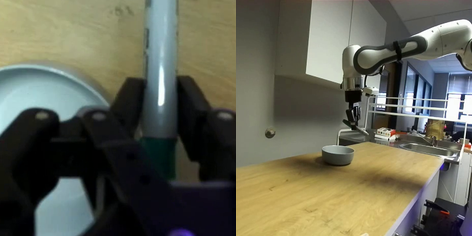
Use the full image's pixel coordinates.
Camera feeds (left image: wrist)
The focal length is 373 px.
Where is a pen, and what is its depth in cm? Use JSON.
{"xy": [162, 30], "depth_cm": 16.4}
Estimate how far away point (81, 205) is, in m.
0.378
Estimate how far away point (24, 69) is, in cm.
35.3
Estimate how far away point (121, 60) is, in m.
0.375
